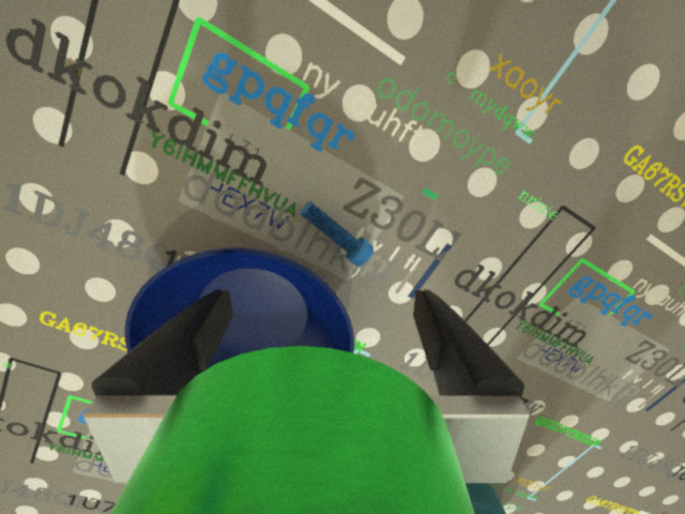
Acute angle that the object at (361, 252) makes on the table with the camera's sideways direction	42 degrees
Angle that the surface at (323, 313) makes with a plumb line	45 degrees
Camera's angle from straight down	26 degrees
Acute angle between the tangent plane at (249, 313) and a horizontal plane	0 degrees
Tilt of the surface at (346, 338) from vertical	24 degrees
